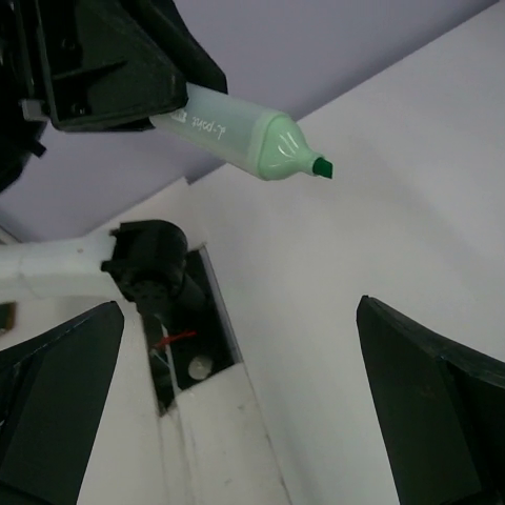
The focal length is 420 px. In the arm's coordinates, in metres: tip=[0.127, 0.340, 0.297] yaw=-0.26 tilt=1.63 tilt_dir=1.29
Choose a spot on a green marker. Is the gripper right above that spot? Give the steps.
Green marker: at (255, 137)
Where the gripper would land: (387, 494)
Offset right in the picture ~ 0.025 m, ignoring height (the point only appears left of the landing spot because of the viewpoint)
Offset up in the picture ~ 0.036 m
Picture right, in the arm's axes = (cos(yaw), sin(yaw)) = (cos(-0.26), sin(-0.26)) = (0.966, -0.257)
Picture up, in the arm's axes = (-sin(yaw), cos(yaw)) = (0.257, 0.966)
Move = offset right * picture right + offset up * picture up = 0.025 * (0.966, -0.257) + 0.036 * (0.257, 0.966) = (0.033, 0.028) m
Target = tip + move = (0.127, 0.340) + (0.033, 0.028) = (0.160, 0.368) m
Length of the move = sqrt(0.033**2 + 0.028**2) = 0.043 m
Lined up (within 0.02 m)? 0.043 >= 0.02, so no
